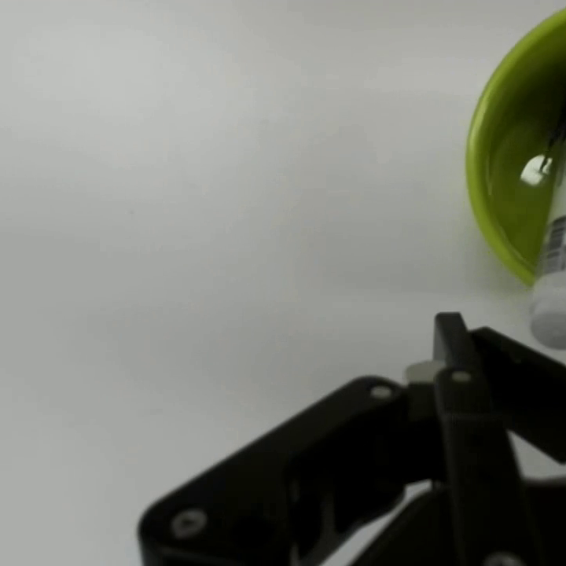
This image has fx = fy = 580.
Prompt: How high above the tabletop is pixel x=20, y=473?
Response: 0.0 centimeters

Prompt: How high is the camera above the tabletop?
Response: 25.6 centimeters

